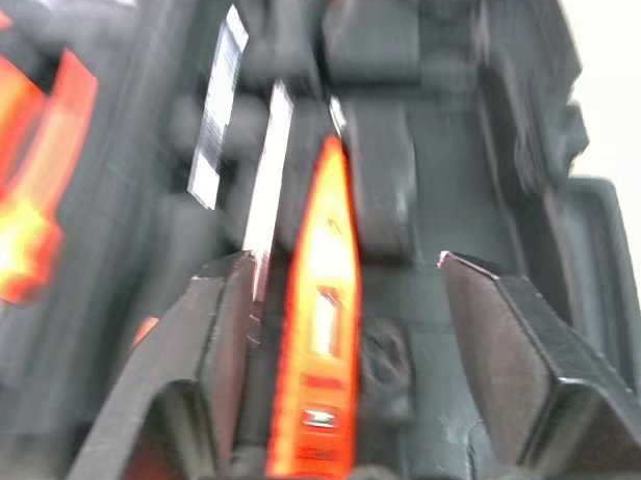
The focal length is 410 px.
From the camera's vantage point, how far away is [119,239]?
116 mm

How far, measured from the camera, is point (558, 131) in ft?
0.40

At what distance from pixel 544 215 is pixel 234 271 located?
9.0 centimetres

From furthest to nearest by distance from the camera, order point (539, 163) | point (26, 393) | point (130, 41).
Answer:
point (130, 41) > point (539, 163) > point (26, 393)

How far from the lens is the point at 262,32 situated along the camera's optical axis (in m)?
0.15

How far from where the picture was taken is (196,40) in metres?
0.15

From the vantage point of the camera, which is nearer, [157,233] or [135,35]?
[157,233]

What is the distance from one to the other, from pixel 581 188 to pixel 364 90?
7.6 cm

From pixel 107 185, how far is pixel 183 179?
22mm

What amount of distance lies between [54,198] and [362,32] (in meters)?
0.12

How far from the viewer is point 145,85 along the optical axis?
13.9 cm

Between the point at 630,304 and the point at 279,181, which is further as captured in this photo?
the point at 279,181

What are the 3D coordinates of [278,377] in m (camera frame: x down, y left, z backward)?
(0.036, 0.011, -0.107)

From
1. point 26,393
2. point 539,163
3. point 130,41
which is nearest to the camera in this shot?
point 26,393

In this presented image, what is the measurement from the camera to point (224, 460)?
0.221 feet

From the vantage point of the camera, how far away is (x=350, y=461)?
92mm

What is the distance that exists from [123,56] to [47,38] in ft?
0.12

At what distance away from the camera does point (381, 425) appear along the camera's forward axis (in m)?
0.10

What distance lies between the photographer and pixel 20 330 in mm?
106

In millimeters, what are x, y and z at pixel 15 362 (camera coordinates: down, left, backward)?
(32, 79, -103)

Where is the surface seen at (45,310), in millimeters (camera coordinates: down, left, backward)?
(19, 74, -107)

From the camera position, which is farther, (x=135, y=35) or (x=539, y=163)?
(x=135, y=35)

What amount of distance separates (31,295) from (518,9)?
186 mm
